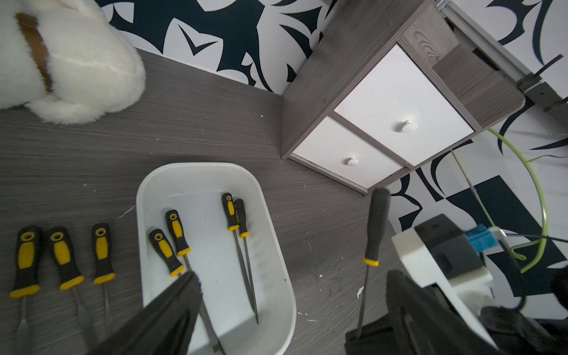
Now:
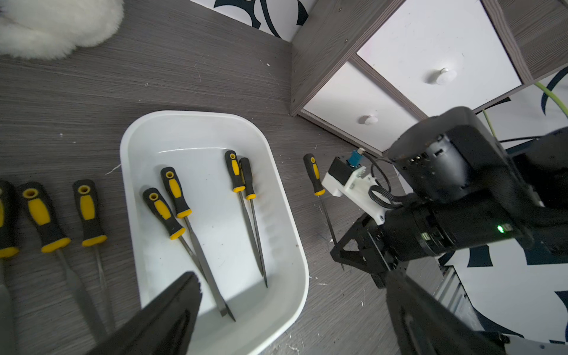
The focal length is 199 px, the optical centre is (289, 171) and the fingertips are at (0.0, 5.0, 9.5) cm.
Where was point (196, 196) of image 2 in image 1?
[195, 235]
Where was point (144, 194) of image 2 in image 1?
[150, 234]
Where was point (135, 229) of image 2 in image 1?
[144, 266]
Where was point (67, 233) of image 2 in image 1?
[82, 272]
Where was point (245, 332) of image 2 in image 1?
out of view
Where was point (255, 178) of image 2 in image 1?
[248, 217]
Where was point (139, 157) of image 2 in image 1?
[149, 202]
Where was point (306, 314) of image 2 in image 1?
[297, 352]
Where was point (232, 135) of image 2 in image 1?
[228, 179]
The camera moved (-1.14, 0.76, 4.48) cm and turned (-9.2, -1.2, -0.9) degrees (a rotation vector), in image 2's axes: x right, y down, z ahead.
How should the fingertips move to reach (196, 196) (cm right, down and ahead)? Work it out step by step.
Same point in image 1: (195, 235)
Lens distortion: small
With the camera's turn undone = (195, 235) rotated by (9.2, 1.2, 0.9) degrees = (203, 199)
Disparity in x = 203 − 196 = 7 px, too small to triangulate
Estimated depth ≈ 26.0 cm
Right of the camera = (x − centre x) × depth ÷ focal length = (196 − 289) × 26.0 ÷ 199 = -12.2 cm
Down from the camera = (y − centre y) × depth ÷ focal length = (196 − 171) × 26.0 ÷ 199 = 3.3 cm
Offset = (right, down, depth) − fingertips = (-12.2, 3.3, 26.0) − (0.0, 5.0, 9.5) = (-12.2, -1.7, 16.5) cm
Between the fingers? no
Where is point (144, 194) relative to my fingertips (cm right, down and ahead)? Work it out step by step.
Same point in image 1: (150, 234)
Lens distortion: small
With the camera's turn undone = (150, 234) rotated by (9.2, 1.2, 0.9) degrees = (160, 198)
Disparity in x = 160 − 144 = 16 px
Pixels from centre = 160 − 289 = -129 px
Depth = (focal length × move right − pixels from centre × move ahead) ÷ disparity = (199 × (-1.14) − (-129) × 4.48) ÷ 16 = (-226.86 − (-577.92)) ÷ 16 = 351.06 ÷ 16 = 21.9 cm
Right of the camera ≈ -16.1 cm
Down from the camera ≈ 2.4 cm
Offset = (right, down, depth) − fingertips = (-16.1, 2.4, 21.9) − (0.0, 5.0, 9.5) = (-16.1, -2.6, 12.4) cm
Between the fingers? no
